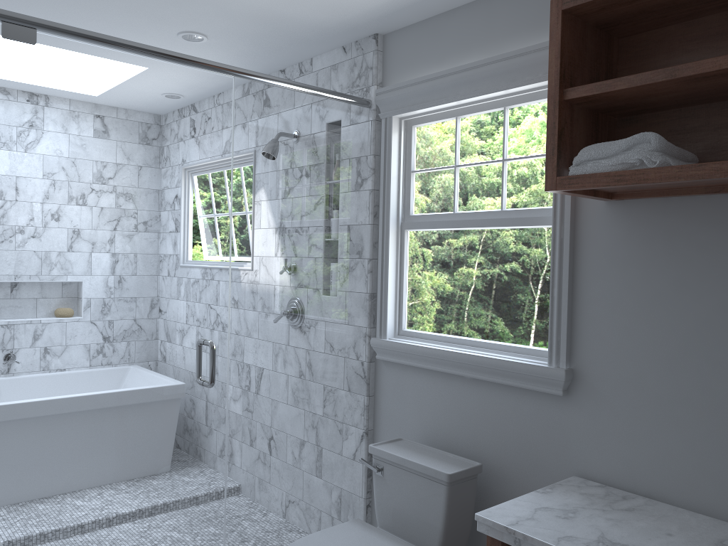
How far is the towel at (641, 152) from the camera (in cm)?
182.8
